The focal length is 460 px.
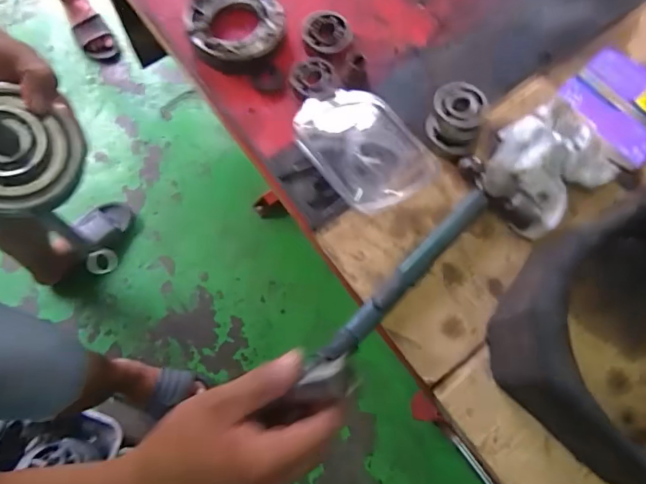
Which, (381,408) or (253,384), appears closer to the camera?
(253,384)

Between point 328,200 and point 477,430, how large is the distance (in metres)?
0.275

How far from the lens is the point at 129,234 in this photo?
1.189m

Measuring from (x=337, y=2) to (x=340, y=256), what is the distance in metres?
0.342

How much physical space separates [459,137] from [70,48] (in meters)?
1.280

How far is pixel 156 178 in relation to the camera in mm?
1241

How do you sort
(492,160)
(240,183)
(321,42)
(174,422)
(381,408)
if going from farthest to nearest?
(240,183) → (381,408) → (321,42) → (492,160) → (174,422)

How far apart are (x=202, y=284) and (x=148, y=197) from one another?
0.953 ft

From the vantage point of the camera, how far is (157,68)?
4.326 feet

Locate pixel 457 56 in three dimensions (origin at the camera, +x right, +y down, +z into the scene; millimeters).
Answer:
(169, -235, 595)

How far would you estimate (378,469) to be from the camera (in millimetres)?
1068

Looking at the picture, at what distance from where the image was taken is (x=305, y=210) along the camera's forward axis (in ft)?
1.695

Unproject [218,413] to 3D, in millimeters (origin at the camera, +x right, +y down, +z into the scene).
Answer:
(-69, 113, 299)

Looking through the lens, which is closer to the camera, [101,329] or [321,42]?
[321,42]

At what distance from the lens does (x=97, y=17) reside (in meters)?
1.311

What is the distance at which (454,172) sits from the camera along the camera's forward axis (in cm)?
53.5

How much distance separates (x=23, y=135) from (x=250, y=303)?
84.6cm

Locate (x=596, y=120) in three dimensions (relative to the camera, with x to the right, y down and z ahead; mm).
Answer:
(315, -141, 559)

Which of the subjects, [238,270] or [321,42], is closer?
[321,42]

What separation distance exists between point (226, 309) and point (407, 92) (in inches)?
29.80

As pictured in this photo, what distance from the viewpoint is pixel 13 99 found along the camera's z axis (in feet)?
1.143

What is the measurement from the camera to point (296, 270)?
3.822 feet

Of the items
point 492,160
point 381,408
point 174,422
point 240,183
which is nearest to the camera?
point 174,422
